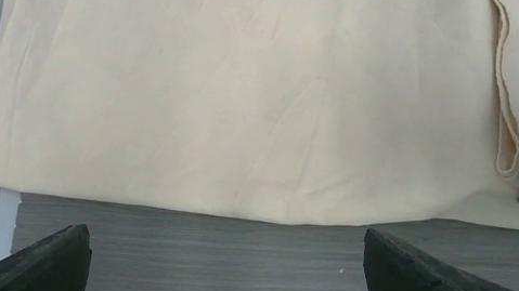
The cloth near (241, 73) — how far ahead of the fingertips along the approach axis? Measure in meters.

About 0.259 meters along the axis.

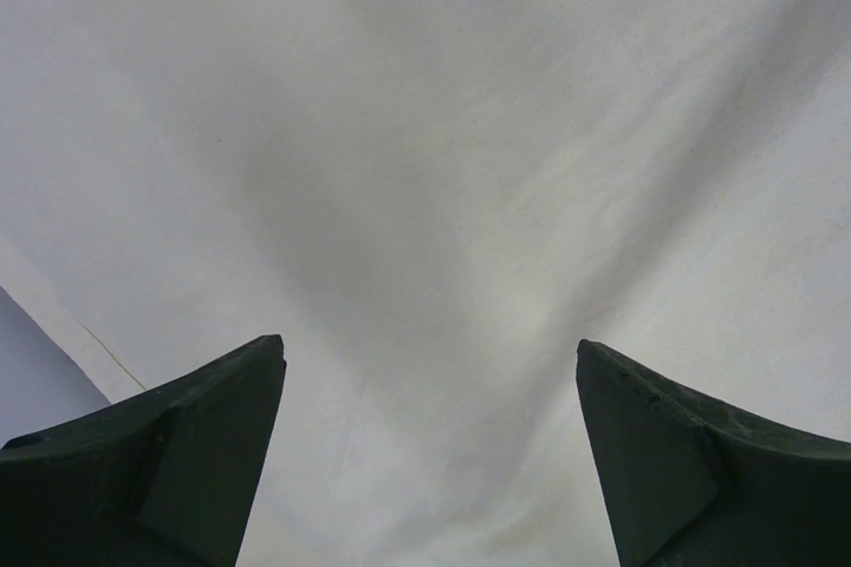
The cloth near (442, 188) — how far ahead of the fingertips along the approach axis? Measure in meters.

About 0.099 meters along the axis.

